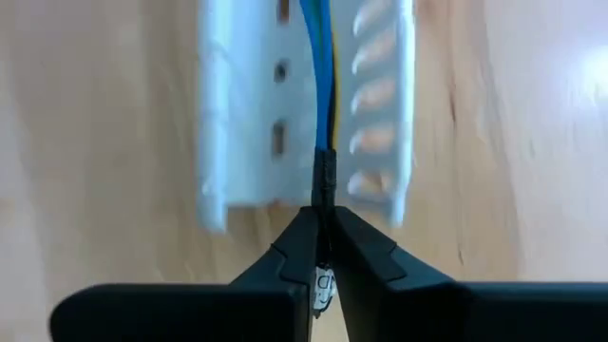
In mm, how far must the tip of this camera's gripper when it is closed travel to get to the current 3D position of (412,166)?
38

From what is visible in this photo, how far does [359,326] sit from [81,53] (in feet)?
0.433

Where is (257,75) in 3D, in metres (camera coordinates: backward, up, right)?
(-0.115, 0.036, -0.017)

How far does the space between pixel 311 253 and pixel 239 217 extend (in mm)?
53

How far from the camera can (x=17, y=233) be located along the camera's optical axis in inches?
4.50

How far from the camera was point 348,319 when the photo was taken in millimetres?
82

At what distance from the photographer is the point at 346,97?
4.43 inches

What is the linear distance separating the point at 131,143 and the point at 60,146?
2.7cm

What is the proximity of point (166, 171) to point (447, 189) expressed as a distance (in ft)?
0.352

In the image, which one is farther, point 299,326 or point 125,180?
point 125,180

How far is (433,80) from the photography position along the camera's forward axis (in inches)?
4.63

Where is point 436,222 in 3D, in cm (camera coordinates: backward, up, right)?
(-11.9, -2.0, 5.1)

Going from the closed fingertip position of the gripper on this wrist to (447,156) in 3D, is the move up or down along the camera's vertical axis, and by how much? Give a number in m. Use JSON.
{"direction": "up", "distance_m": 0.024}

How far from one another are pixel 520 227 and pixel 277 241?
0.333 ft

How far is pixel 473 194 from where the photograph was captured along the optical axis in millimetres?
119

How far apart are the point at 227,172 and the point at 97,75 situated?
0.200ft

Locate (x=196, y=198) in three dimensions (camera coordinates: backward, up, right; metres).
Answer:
(-0.116, -0.010, -0.041)

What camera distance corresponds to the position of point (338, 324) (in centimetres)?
11.9

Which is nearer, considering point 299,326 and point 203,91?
point 299,326

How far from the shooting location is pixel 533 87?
0.119 m

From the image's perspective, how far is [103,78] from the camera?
0.374ft

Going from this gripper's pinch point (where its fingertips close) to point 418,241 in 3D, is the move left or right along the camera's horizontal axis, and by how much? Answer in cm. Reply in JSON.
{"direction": "right", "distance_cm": 3.4}

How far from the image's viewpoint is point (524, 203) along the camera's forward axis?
120 millimetres

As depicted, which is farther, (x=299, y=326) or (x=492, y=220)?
(x=492, y=220)

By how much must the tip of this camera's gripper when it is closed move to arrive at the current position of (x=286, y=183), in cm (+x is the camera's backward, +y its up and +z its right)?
(-0.6, 1.4, -1.7)
